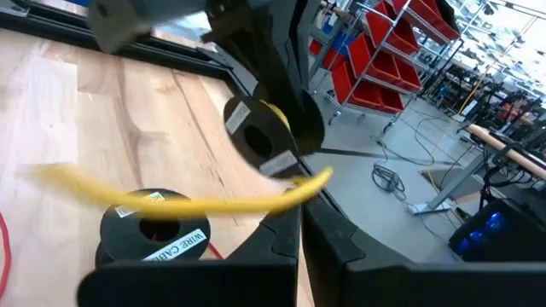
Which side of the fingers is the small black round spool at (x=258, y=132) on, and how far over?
0.020 m to the left.

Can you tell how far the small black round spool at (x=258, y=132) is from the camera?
0.178 m.

